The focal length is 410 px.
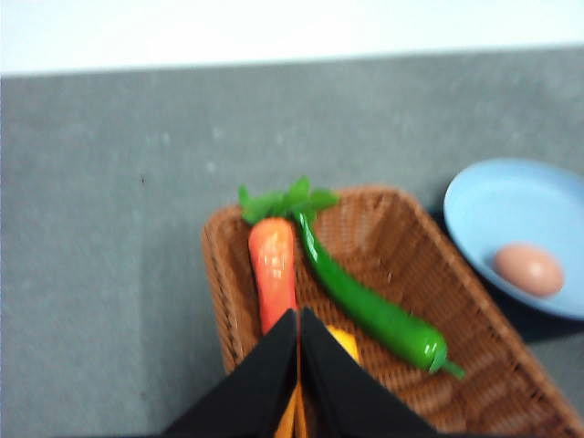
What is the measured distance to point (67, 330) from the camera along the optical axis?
1.105ft

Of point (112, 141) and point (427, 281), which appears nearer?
point (427, 281)

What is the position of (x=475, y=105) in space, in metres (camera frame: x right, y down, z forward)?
(0.276, -0.182, 0.669)

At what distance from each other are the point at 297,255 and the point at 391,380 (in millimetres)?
127

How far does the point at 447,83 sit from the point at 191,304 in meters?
0.583

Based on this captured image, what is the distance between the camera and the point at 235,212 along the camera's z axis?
0.355 metres

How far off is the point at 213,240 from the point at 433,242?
0.182 meters

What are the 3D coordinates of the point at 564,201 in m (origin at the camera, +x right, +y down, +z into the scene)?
(0.308, -0.020, 0.493)

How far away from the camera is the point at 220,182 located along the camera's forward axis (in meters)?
0.489

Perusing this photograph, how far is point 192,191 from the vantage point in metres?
0.475

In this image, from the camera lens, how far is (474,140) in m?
0.595

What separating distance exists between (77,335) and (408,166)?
1.345 ft

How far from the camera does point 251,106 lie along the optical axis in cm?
62.1

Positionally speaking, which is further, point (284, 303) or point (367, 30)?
point (367, 30)

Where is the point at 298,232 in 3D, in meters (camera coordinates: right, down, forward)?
(-0.004, 0.012, 0.358)

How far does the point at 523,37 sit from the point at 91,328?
2.998ft

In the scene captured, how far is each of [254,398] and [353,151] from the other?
0.496 metres

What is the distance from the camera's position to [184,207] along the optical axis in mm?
454

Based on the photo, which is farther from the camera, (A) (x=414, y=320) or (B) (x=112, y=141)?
(B) (x=112, y=141)

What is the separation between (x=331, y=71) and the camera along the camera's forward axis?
719 mm

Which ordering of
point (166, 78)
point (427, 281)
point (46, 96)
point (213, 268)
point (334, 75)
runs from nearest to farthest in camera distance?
point (213, 268) → point (427, 281) → point (46, 96) → point (166, 78) → point (334, 75)

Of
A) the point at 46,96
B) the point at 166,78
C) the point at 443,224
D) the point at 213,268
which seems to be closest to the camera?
the point at 213,268

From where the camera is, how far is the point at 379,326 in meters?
0.321
